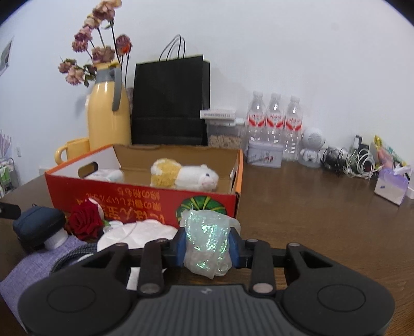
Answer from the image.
- point <152, 236> camera depth: 0.183 meters
- the table at <323, 217> / the red cardboard box at <145, 199> distance: 0.293 meters
- range to the table at <323, 217>: 0.296 meters
- viewer distance to the yellow-and-white plush toy at <185, 175>: 0.324 meters
- farther one between the white crumpled bag at <136, 232> and the red cardboard box at <145, 199>: the red cardboard box
- line length the yellow-and-white plush toy at <185, 175> to point <74, 74>: 0.580 meters
- point <164, 120> distance from lens: 0.592 meters
- depth at point <104, 61>: 0.466 meters
